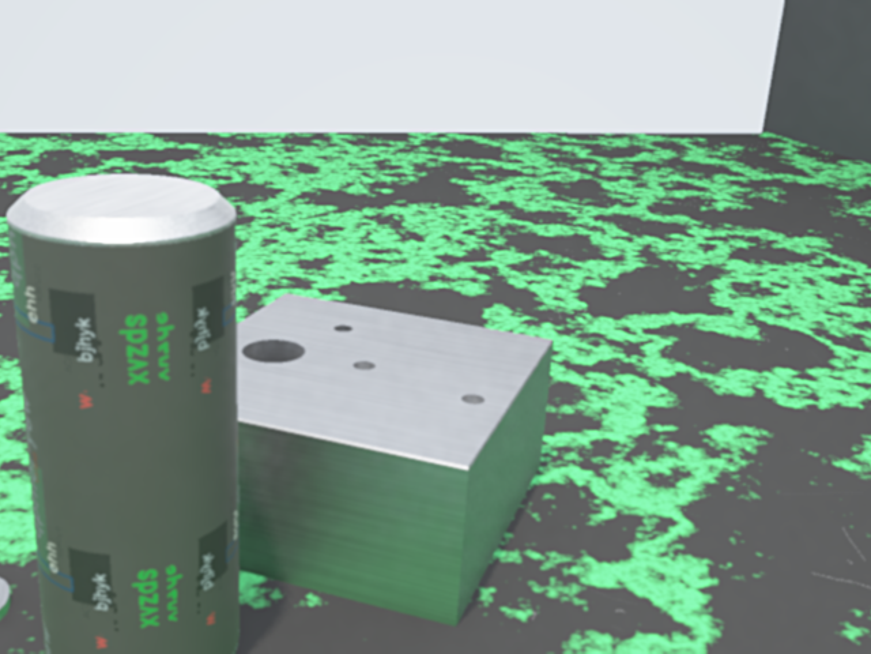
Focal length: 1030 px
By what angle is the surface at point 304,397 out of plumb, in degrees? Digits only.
90
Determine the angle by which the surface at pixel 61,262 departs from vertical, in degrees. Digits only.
0
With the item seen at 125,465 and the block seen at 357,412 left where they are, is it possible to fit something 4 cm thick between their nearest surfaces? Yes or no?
No
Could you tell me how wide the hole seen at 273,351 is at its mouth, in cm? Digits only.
2
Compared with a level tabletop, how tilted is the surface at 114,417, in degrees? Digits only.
90
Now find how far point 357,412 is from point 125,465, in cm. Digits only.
9
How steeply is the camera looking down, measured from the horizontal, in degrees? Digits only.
21
